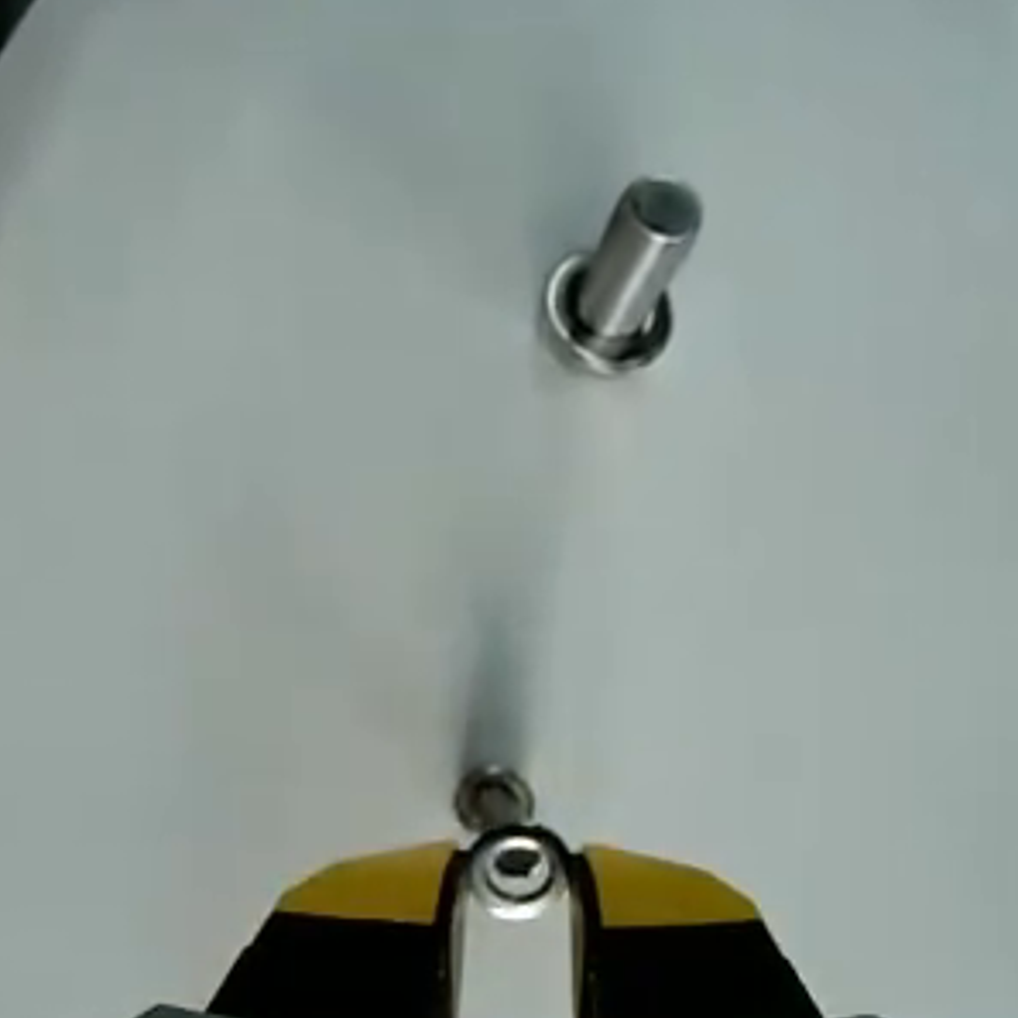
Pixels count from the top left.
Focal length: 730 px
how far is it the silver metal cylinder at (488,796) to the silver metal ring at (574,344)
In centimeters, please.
12.0
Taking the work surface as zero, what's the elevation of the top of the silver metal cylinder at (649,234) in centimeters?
6.7
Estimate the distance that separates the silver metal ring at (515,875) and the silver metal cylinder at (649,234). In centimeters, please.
12.9
